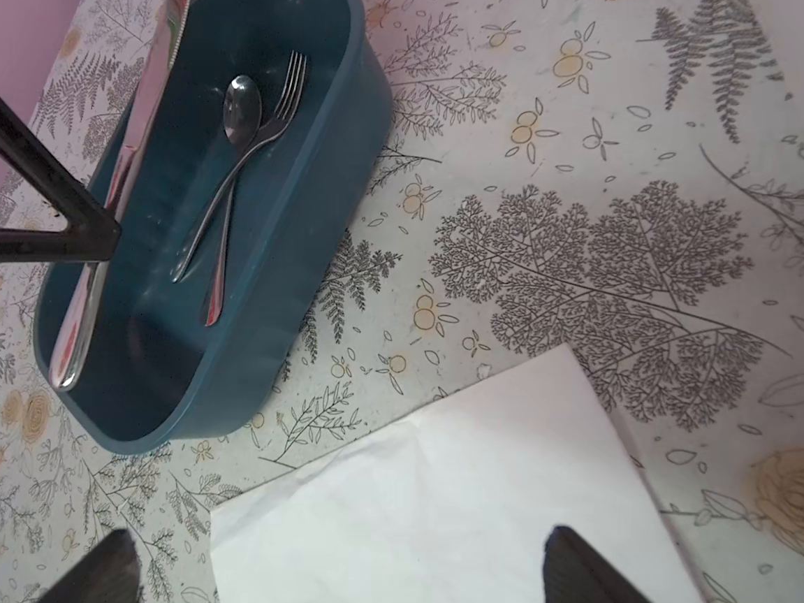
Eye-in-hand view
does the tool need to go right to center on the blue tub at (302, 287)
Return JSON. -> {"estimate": false}
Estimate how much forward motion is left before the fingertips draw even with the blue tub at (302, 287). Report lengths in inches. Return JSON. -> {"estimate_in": 6.0}
